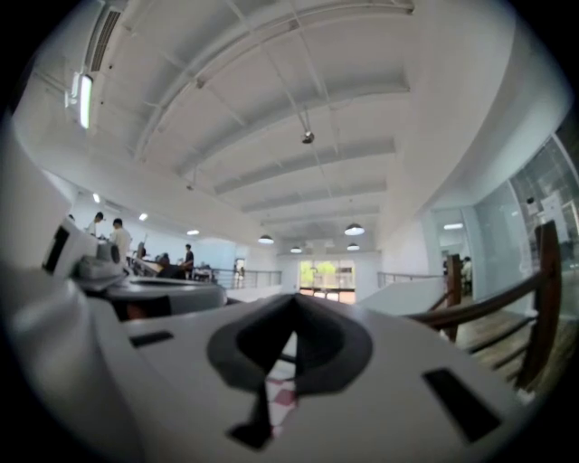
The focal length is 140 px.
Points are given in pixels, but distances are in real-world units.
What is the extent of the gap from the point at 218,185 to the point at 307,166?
2.970 metres

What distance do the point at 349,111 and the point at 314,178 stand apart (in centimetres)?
195.6

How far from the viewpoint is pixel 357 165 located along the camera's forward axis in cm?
297.9

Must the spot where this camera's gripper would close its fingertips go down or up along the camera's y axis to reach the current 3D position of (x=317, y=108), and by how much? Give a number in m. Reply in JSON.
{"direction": "up", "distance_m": 1.863}

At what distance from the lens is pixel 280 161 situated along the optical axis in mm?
3177

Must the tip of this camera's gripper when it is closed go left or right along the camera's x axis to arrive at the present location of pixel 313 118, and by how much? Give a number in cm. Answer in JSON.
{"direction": "right", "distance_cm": 37.2}

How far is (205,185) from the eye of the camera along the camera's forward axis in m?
3.917

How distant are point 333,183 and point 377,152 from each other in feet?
4.797

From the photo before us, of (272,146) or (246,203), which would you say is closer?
(272,146)

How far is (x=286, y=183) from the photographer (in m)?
3.862

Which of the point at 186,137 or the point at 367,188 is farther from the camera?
the point at 367,188

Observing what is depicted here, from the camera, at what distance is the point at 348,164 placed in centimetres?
295.6

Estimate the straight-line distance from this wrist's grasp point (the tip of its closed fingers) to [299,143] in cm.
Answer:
314.8

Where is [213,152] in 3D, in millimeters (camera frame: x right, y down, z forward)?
(-1745, -1683, 2513)

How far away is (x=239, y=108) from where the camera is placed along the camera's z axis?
5.846 ft

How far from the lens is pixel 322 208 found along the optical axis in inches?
191.57

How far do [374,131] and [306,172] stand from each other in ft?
6.061

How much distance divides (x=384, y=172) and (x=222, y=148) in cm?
393.0

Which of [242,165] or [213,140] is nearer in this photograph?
[213,140]

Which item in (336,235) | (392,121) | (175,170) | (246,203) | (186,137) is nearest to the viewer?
(392,121)

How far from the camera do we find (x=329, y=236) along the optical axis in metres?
6.451

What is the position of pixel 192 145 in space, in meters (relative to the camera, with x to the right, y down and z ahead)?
(-2.239, -1.874, 2.351)

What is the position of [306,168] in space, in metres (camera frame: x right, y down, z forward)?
(0.328, -1.464, 3.133)

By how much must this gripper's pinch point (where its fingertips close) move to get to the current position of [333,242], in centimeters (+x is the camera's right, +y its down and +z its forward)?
(195.4, 60.7, 624.8)

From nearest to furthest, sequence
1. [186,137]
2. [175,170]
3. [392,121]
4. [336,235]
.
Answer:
1. [392,121]
2. [186,137]
3. [175,170]
4. [336,235]

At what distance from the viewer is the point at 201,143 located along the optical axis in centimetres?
237.2

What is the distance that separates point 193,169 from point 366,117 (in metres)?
4.025
